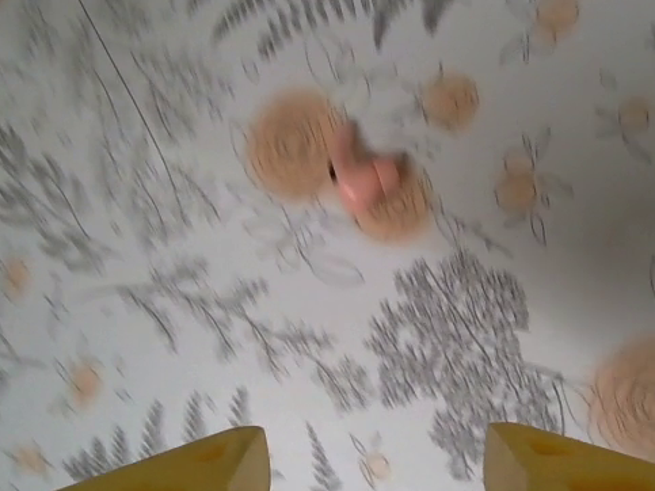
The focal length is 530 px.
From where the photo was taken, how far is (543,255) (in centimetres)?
16.4

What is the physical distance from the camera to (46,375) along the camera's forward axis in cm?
23.1

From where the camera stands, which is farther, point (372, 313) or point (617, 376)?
point (372, 313)

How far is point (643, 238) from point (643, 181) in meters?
0.02

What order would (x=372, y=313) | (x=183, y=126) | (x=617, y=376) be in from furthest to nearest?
(x=183, y=126) → (x=372, y=313) → (x=617, y=376)

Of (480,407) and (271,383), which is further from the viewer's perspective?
(271,383)

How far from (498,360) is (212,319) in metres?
0.11

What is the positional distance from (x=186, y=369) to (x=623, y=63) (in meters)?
0.19

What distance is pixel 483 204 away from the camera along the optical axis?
0.17m

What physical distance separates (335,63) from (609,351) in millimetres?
135

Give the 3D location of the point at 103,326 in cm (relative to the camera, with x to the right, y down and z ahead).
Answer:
(-9.1, 3.3, 22.2)

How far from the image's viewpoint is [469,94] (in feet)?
0.57

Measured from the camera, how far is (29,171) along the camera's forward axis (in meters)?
0.24

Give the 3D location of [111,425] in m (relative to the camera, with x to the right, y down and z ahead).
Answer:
(-0.086, 0.072, 0.218)

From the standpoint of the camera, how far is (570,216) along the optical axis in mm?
162

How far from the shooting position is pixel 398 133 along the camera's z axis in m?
0.18

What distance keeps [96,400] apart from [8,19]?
0.574ft

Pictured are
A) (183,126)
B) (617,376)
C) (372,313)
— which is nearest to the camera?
(617,376)

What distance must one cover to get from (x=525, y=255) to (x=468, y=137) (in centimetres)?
4.3

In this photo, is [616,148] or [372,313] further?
[372,313]

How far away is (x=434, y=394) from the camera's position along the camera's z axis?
17.4 centimetres

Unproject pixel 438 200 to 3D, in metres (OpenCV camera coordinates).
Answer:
(0.038, -0.015, 0.177)

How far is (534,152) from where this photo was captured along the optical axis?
166mm
